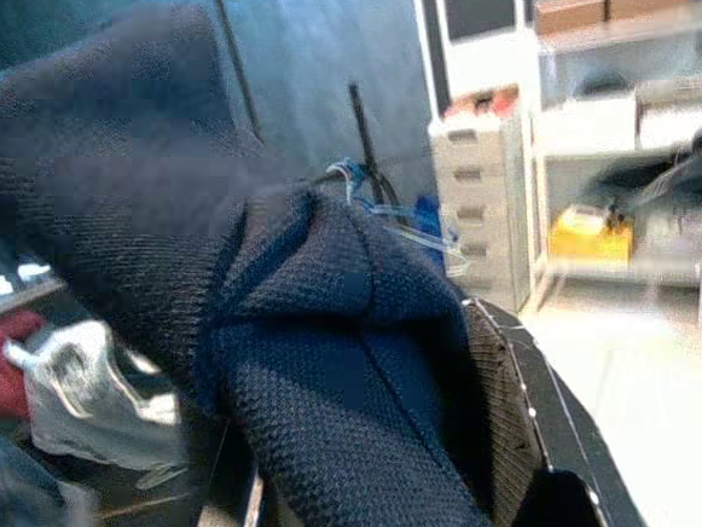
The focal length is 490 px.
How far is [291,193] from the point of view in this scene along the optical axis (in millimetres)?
78

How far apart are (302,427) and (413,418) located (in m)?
0.017

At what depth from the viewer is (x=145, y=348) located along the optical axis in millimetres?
68

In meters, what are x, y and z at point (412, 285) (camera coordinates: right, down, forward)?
(0.010, 0.004, 0.078)

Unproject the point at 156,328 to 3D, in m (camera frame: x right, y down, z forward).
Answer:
(-0.026, 0.009, 0.067)

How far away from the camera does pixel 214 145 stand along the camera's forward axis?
0.307ft

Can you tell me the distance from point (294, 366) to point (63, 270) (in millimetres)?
38

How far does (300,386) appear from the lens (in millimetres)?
66

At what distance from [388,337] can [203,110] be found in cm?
6.2

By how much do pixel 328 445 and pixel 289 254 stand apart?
2.7 centimetres

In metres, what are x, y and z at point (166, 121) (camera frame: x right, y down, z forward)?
(-0.035, -0.027, 0.094)

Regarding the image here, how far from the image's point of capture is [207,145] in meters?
0.093

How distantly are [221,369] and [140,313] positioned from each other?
14 mm

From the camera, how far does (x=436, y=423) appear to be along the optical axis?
79 mm

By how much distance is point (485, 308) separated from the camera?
0.089 m

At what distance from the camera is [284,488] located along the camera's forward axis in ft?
0.202

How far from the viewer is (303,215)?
2.98 inches

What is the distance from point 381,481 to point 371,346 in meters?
0.020
